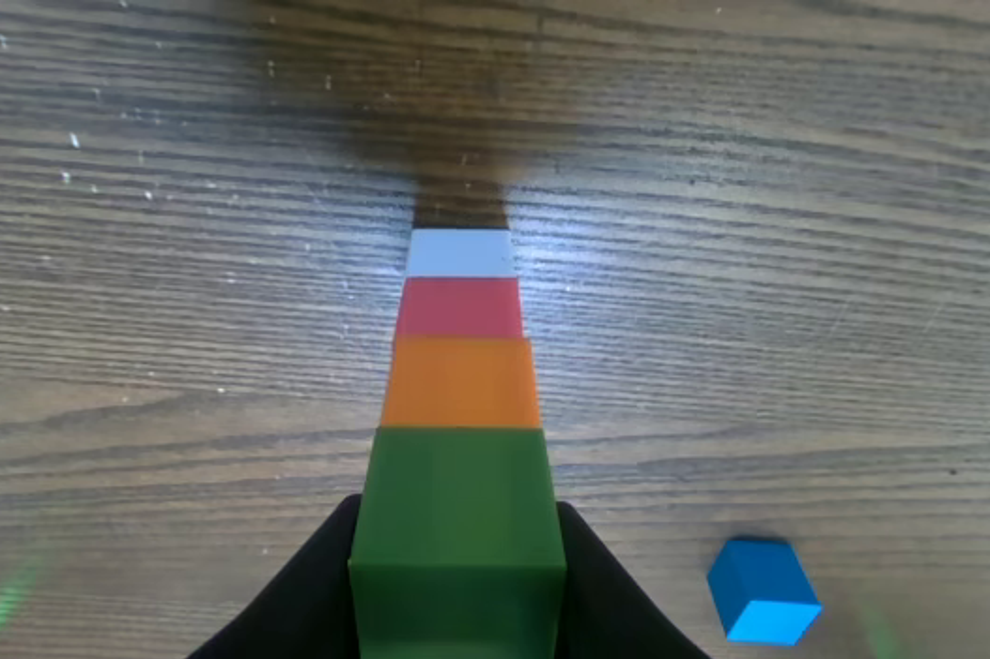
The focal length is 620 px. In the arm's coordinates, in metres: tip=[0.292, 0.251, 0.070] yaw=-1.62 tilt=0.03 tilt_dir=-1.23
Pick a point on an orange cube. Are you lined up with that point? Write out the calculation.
Orange cube: at (457, 382)
Going straight down, the gripper lands at: (459, 525)
Offset right in the picture ≈ 0.000 m
Offset up in the picture ≈ 0.014 m
Picture right, in the arm's axes = (cos(yaw), sin(yaw)) = (cos(-1.62), sin(-1.62)) = (-0.049, -0.999)
Picture up, in the arm's axes = (-sin(yaw), cos(yaw)) = (0.999, -0.049)
Move = offset right × picture right + offset up × picture up = 0.000 × (-0.049, -0.999) + 0.014 × (0.999, -0.049) = (0.014, -0.001) m
Goal = tip + move = (0.292, 0.251) + (0.014, -0.001) = (0.306, 0.250) m
Distance to move = √(0.014² + (-0.001)²) = 0.014 m
Lined up (within 0.02 m)? 0.014 < 0.02, so yes
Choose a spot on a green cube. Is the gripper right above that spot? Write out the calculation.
Green cube: at (457, 498)
Going straight down, the gripper lands at: (459, 525)
Offset right in the picture ≈ 0.000 m
Offset up in the picture ≈ 0.012 m
Picture right, in the arm's axes = (cos(yaw), sin(yaw)) = (cos(-1.62), sin(-1.62)) = (-0.049, -0.999)
Picture up, in the arm's axes = (-sin(yaw), cos(yaw)) = (0.999, -0.049)
Move = offset right × picture right + offset up × picture up = 0.000 × (-0.049, -0.999) + 0.012 × (0.999, -0.049) = (0.012, -0.001) m
Goal = tip + move = (0.292, 0.251) + (0.012, -0.001) = (0.304, 0.250) m
Distance to move = √(0.012² + (-0.001)²) = 0.012 m
Lined up (within 0.02 m)? 0.012 < 0.02, so yes
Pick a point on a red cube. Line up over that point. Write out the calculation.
Red cube: at (461, 306)
Going straight down, the gripper lands at: (459, 525)
Offset right in the picture ≈ 0.000 m
Offset up in the picture ≈ 0.014 m
Picture right, in the arm's axes = (cos(yaw), sin(yaw)) = (cos(-1.62), sin(-1.62)) = (-0.049, -0.999)
Picture up, in the arm's axes = (-sin(yaw), cos(yaw)) = (0.999, -0.049)
Move = offset right × picture right + offset up × picture up = 0.000 × (-0.049, -0.999) + 0.014 × (0.999, -0.049) = (0.014, -0.001) m
Goal = tip + move = (0.292, 0.251) + (0.014, -0.001) = (0.306, 0.250) m
Distance to move = √(0.014² + (-0.001)²) = 0.014 m
Lined up to begin with (within 0.02 m)? 0.014 < 0.02, so yes
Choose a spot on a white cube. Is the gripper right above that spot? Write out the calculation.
White cube: at (461, 252)
Going straight down, the gripper lands at: (459, 525)
Offset right in the picture ≈ -0.001 m
Offset up in the picture ≈ 0.014 m
Picture right, in the arm's axes = (cos(yaw), sin(yaw)) = (cos(-1.62), sin(-1.62)) = (-0.049, -0.999)
Picture up, in the arm's axes = (-sin(yaw), cos(yaw)) = (0.999, -0.049)
Move = offset right × picture right + offset up × picture up = -0.001 × (-0.049, -0.999) + 0.014 × (0.999, -0.049) = (0.014, 0.000) m
Goal = tip + move = (0.292, 0.251) + (0.014, 0.000) = (0.306, 0.251) m
Distance to move = √(0.014² + 0.000²) = 0.014 m
Lined up (within 0.02 m)? 0.014 < 0.02, so yes
